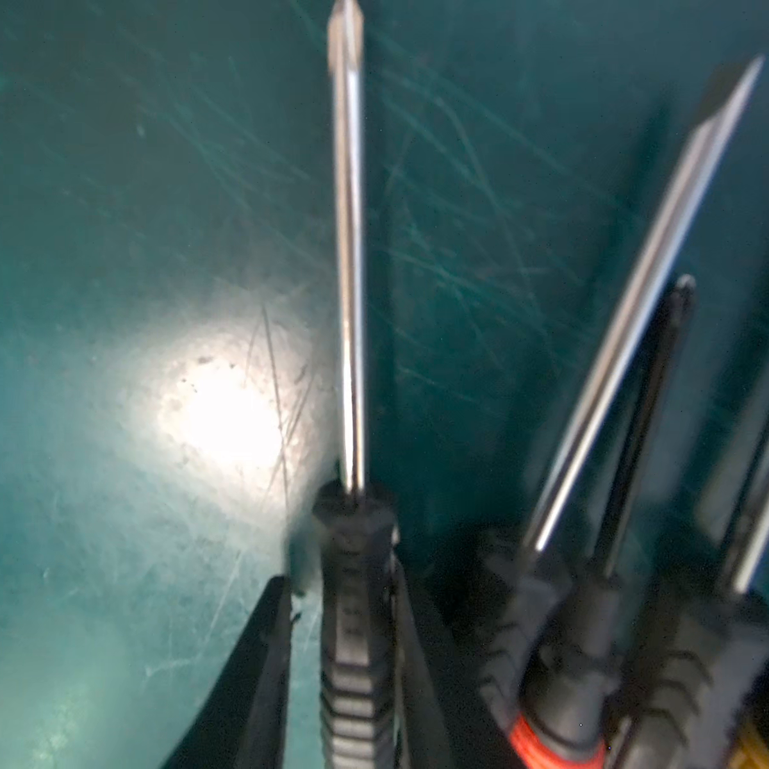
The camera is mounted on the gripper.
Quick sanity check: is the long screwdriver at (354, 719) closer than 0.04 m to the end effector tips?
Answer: Yes
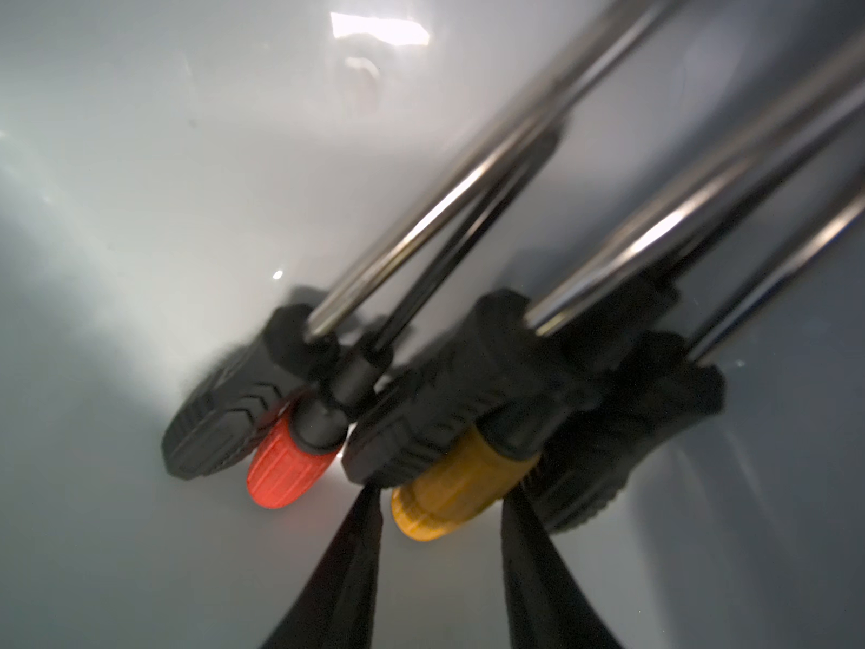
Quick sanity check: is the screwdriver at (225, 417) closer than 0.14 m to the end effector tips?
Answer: Yes
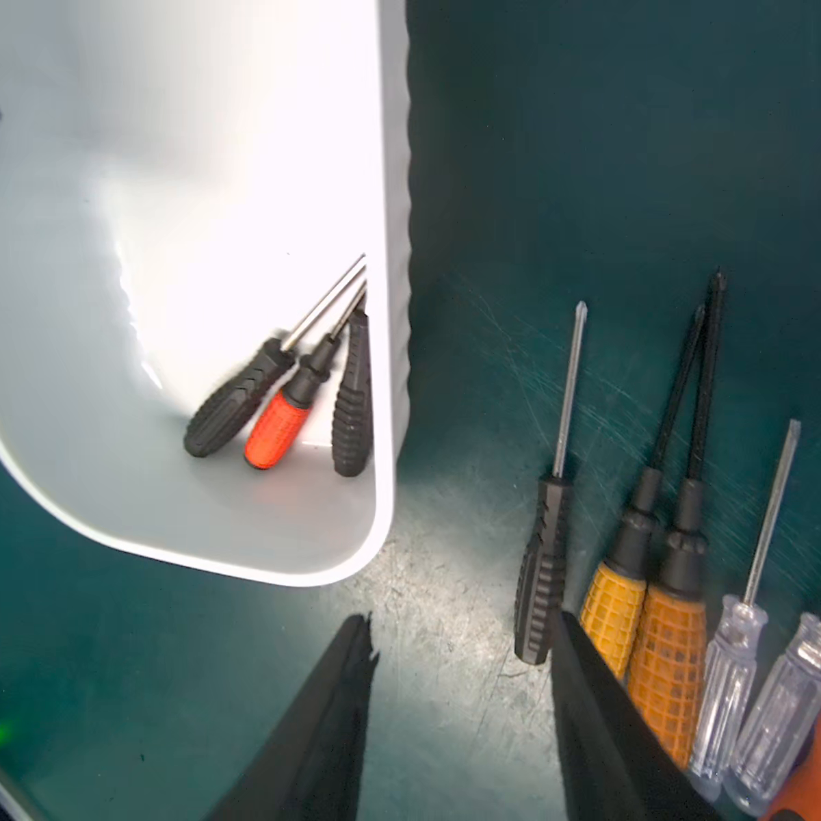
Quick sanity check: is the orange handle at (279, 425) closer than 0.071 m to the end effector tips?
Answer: No
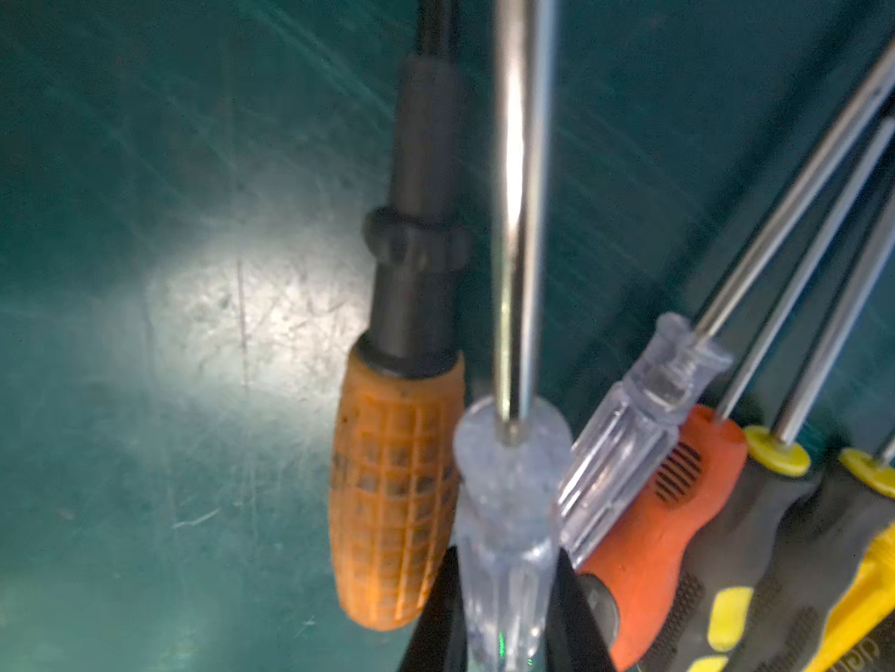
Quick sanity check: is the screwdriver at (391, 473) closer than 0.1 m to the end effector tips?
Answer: Yes
